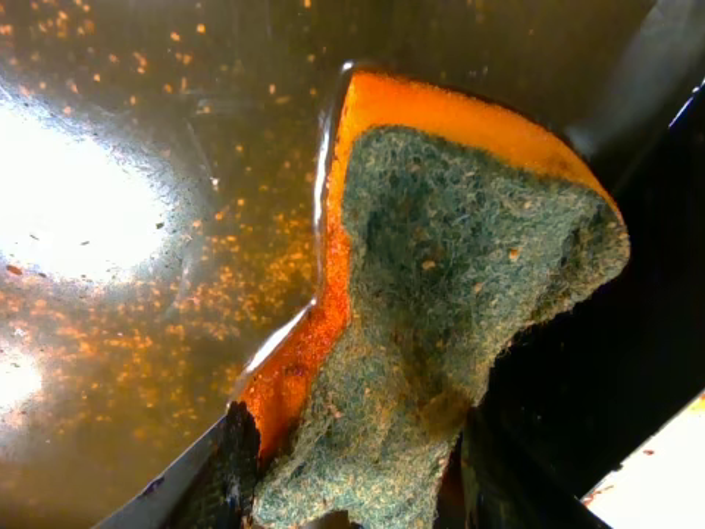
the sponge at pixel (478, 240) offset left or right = Right 2 centimetres
